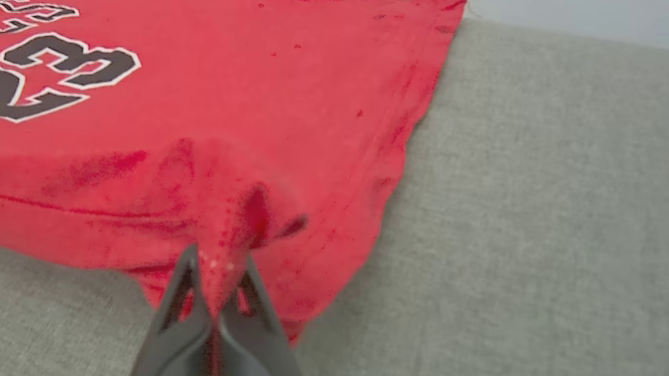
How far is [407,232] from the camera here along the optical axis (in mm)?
189

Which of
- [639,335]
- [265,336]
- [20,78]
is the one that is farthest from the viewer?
[20,78]

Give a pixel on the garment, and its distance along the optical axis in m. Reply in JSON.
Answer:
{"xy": [174, 106], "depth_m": 0.216}

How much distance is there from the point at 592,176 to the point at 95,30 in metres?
0.261

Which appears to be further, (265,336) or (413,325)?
(413,325)

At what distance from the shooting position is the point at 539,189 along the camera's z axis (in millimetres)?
212

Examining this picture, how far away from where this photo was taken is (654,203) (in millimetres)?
215

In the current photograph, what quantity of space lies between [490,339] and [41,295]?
150mm

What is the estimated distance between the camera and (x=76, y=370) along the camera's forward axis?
13.6 centimetres

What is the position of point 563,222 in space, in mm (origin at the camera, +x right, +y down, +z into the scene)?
(82, 13, 202)

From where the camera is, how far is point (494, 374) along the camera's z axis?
15.7 cm

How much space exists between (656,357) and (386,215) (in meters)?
0.092

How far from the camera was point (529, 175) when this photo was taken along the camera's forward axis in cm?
21.8

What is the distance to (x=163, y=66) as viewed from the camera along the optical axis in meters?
0.246

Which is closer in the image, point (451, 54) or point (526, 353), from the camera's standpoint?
point (526, 353)

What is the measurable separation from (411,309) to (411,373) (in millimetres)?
22

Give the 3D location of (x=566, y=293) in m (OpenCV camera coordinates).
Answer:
(0.075, 0.035, 0.180)

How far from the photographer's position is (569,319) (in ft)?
0.569
